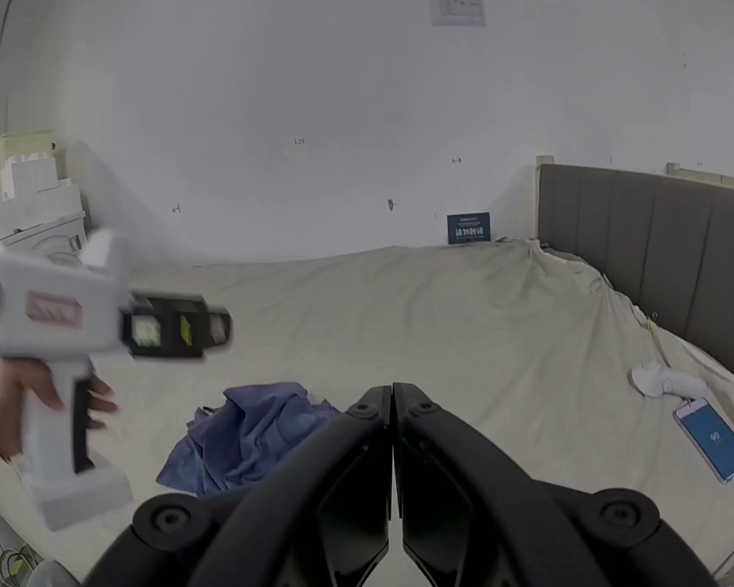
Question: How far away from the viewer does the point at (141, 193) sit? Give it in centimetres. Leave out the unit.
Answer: 125.2

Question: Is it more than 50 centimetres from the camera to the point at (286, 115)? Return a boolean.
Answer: true

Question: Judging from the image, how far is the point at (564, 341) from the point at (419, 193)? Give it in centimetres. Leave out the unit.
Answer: 84.2

